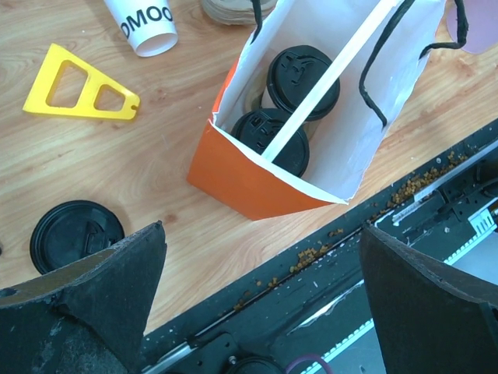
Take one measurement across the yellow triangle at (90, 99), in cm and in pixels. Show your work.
Physical size ≈ 12.4 cm
Opposite edges: (37, 76), (132, 118)
Size in pixels = √((132 - 37)² + (118 - 76)²) = 104 px
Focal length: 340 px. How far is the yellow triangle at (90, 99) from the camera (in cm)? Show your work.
Distance = focal length × physical size / size in pixels = 340 × 12.4 / 104 = 40.5 cm
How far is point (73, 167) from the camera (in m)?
0.424
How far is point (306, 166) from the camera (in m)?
0.363
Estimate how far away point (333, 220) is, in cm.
52.3
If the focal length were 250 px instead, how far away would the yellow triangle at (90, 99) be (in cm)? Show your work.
Distance = focal length × physical size / size in pixels = 250 × 12.4 / 104 = 29.8 cm
